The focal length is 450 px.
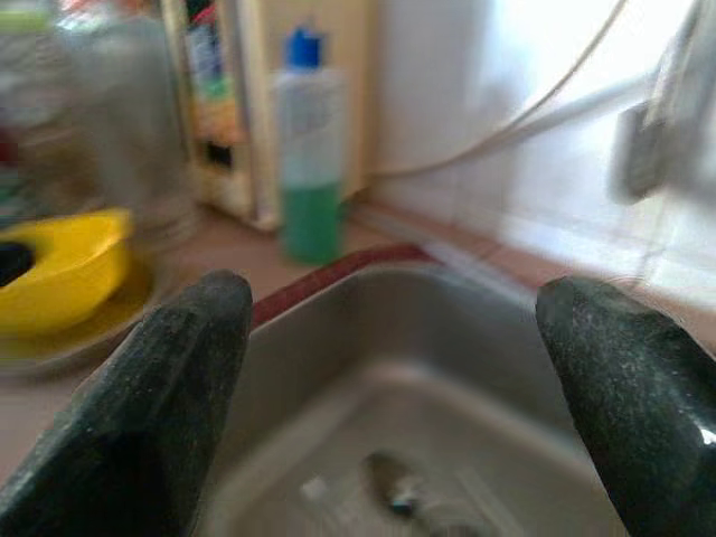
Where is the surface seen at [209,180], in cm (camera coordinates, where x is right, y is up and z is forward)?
(-15.6, 8.9, 47.7)

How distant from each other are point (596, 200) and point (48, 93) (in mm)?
510

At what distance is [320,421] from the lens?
44.5cm

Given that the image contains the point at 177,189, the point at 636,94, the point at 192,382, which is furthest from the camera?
the point at 177,189

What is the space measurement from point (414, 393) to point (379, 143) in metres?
0.29

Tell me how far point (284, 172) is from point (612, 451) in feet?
1.12

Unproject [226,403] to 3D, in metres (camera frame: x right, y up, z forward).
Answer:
(-0.025, -0.026, 0.085)

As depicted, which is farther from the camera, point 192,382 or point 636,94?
point 636,94

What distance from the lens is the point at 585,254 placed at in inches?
16.75

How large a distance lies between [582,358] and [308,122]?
1.028 ft

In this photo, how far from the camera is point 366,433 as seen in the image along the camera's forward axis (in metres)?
0.45

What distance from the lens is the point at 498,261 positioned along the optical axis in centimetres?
44.3

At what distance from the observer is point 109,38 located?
1.197 feet

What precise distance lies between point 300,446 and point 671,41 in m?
0.45

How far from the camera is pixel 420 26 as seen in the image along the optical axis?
452 millimetres

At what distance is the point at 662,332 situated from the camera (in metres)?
0.07

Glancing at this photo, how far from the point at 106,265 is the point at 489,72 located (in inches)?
14.69

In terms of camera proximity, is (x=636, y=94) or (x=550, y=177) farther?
(x=550, y=177)

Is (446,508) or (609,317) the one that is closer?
(609,317)

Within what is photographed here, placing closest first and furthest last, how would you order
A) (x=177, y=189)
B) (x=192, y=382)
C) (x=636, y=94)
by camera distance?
(x=192, y=382) → (x=636, y=94) → (x=177, y=189)

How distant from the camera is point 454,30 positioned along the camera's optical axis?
431 mm

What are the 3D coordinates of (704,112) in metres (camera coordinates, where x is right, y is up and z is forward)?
(0.259, 0.113, 0.332)

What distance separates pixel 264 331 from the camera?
369 mm
